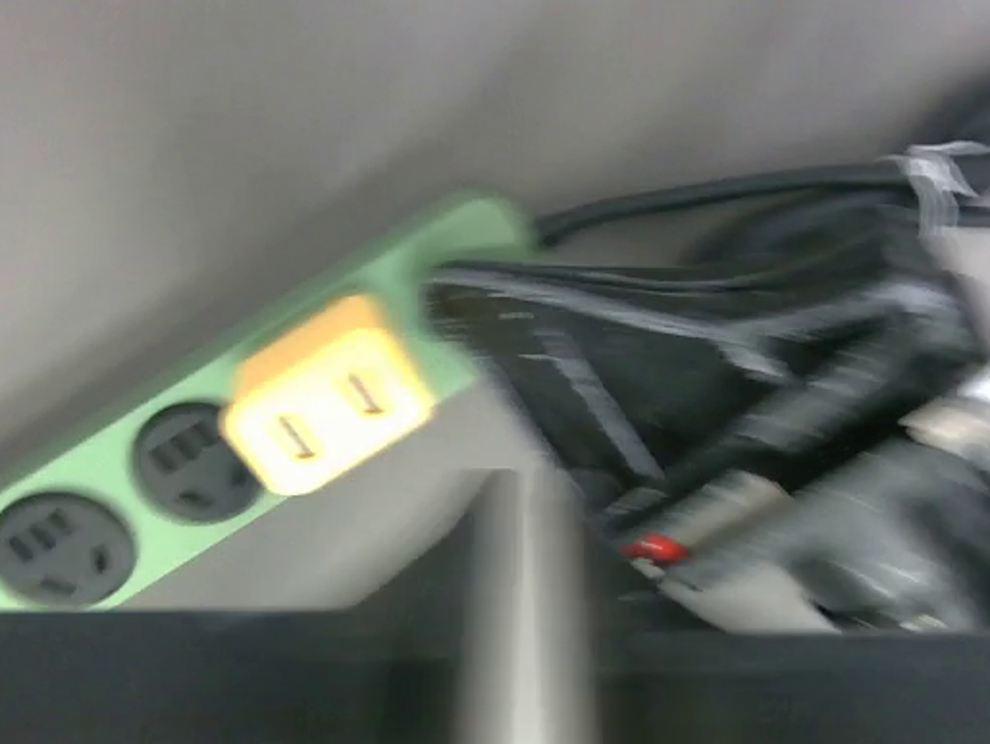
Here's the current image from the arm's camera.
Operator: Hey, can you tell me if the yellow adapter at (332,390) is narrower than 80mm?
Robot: yes
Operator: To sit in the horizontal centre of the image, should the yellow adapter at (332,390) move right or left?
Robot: right
